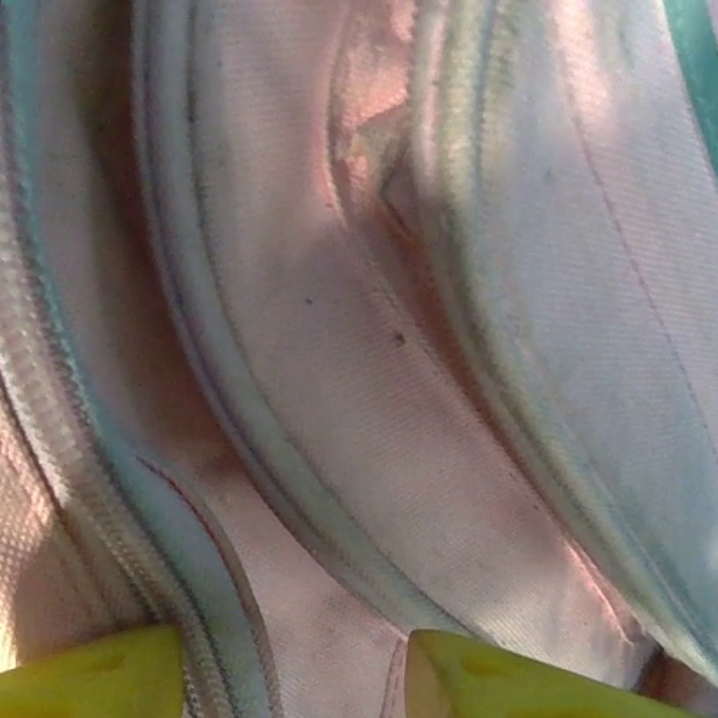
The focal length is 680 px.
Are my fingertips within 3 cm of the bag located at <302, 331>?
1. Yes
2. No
2. No

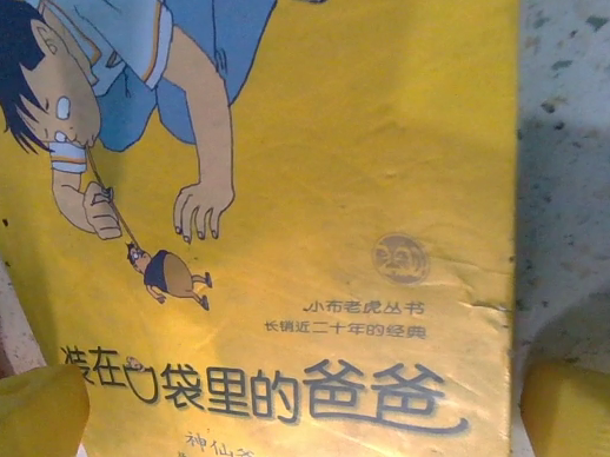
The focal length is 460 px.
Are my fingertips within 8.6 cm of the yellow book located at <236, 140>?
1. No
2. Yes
2. Yes

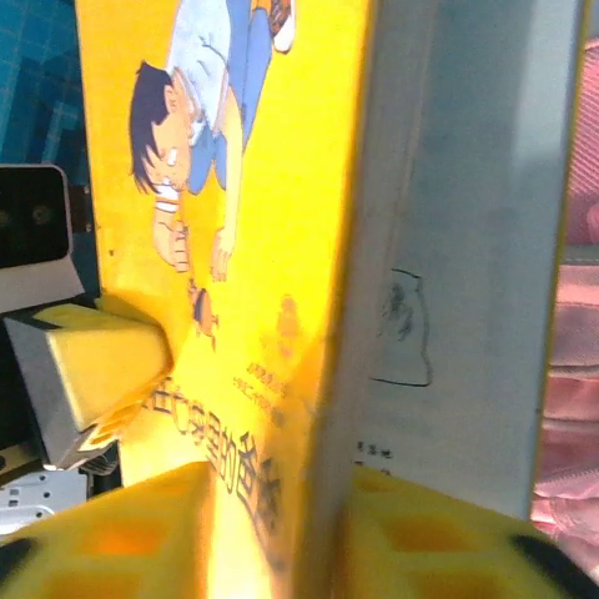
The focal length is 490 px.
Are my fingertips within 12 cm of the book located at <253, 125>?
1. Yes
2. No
1. Yes

